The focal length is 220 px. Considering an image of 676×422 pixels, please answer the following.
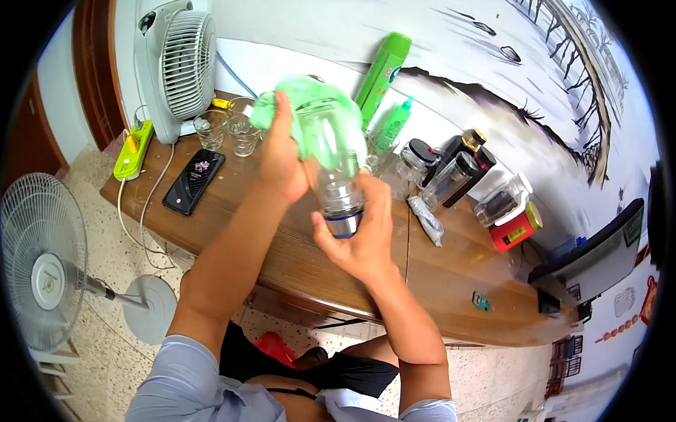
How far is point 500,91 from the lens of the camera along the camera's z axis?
39.5 cm

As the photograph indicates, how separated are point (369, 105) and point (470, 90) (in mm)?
285

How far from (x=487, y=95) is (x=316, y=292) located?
64.0 centimetres

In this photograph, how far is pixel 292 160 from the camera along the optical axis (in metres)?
0.263

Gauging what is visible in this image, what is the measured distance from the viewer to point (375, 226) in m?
0.263

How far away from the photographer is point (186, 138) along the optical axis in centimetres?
42.7

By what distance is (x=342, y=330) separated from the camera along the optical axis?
1.103 meters

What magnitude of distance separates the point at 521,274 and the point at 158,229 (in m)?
1.147

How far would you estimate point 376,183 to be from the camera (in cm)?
27.4

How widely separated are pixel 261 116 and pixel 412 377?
48.1 cm

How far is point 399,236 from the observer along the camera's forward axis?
493mm

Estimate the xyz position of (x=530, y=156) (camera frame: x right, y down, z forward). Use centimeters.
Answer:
(68.4, -19.8, 52.8)

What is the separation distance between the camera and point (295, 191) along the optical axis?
0.943 ft

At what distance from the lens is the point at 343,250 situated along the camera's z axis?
28.5 cm

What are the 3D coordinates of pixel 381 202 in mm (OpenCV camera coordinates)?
(53, -10, 260)

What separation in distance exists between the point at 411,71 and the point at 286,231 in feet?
1.605

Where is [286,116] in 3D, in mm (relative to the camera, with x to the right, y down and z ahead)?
(-61, -113, 239)

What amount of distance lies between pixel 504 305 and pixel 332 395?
0.578 m
